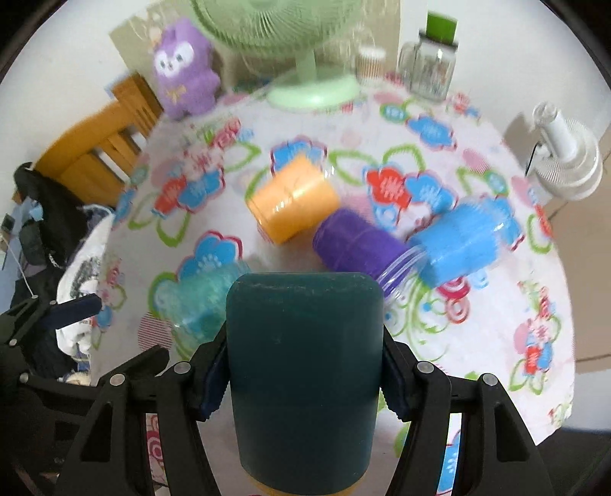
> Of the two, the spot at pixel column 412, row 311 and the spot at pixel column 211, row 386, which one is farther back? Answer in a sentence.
Checking the spot at pixel column 412, row 311 against the spot at pixel column 211, row 386, the farther from the camera turns out to be the spot at pixel column 412, row 311.
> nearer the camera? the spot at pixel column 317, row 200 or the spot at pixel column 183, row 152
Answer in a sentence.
Comparing the spot at pixel column 317, row 200 and the spot at pixel column 183, row 152, the smaller distance from the camera belongs to the spot at pixel column 317, row 200.
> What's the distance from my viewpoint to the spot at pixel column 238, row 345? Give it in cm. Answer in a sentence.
The spot at pixel column 238, row 345 is at a depth of 8.1 cm.
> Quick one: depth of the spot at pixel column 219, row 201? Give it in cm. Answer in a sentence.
In this image, the depth of the spot at pixel column 219, row 201 is roughly 27.8 cm.
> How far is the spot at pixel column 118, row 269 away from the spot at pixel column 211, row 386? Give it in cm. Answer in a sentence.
The spot at pixel column 118, row 269 and the spot at pixel column 211, row 386 sit about 30.6 cm from each other.
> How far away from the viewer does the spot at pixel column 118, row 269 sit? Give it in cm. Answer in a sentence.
The image puts the spot at pixel column 118, row 269 at a depth of 26.2 cm.
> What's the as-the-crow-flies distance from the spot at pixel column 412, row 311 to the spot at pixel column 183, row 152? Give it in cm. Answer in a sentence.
The 3D distance between the spot at pixel column 412, row 311 and the spot at pixel column 183, row 152 comes to 40.5 cm.
